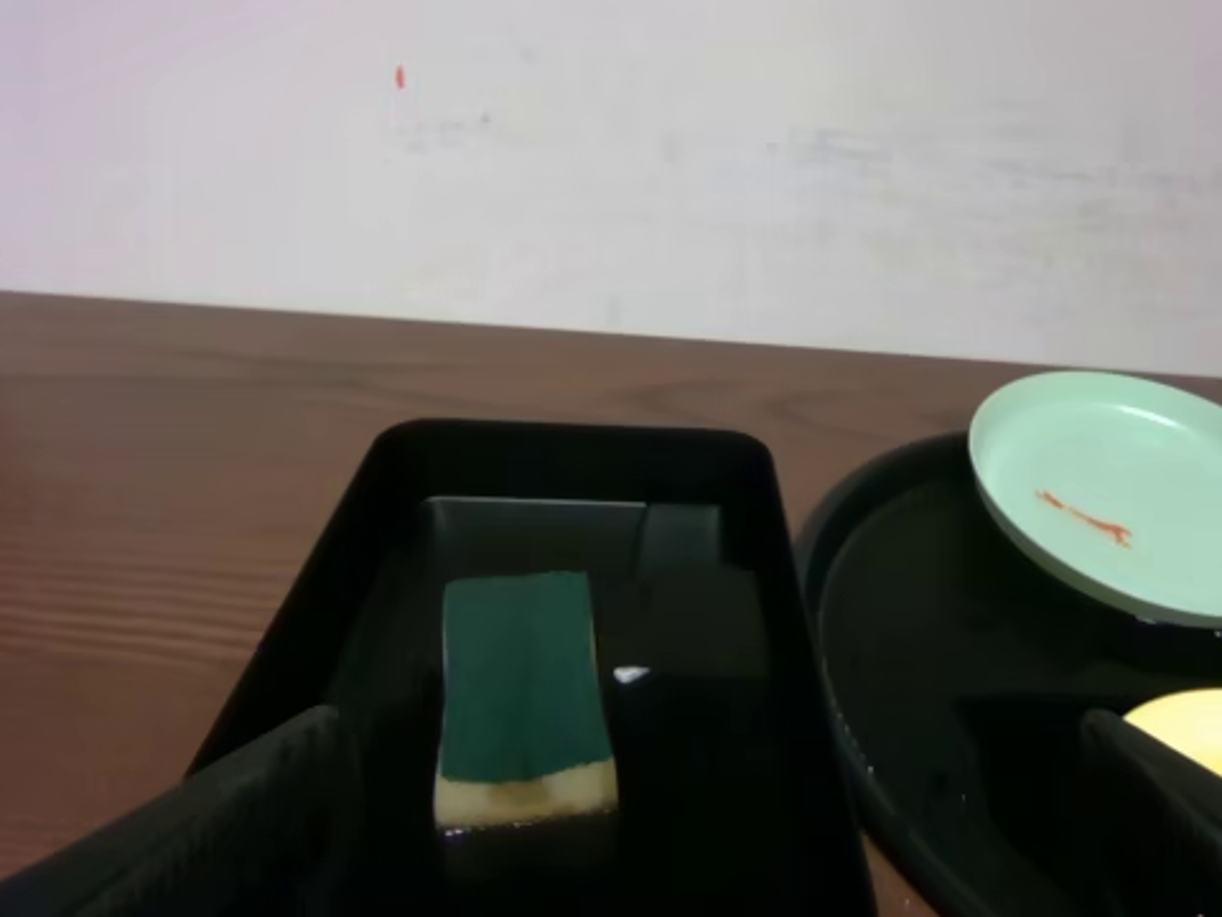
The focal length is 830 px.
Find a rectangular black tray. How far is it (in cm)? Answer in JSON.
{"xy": [482, 497], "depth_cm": 41.4}
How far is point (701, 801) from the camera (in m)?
0.28
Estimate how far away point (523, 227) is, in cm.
56.1
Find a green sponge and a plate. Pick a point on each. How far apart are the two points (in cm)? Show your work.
Green sponge: pixel (528, 755), depth ≈ 25.4 cm
Plate: pixel (1149, 495), depth ≈ 43.6 cm
Difference in the image plane ≈ 29.7 cm
Depth difference = 43.6 - 25.4 = 18.2 cm
Straight-line distance = √(difference in the image plane² + depth difference²) = √(29.7² + 18.2²) = 34.8 cm
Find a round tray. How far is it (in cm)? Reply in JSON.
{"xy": [973, 653], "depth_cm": 34.6}
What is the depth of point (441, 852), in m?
0.25
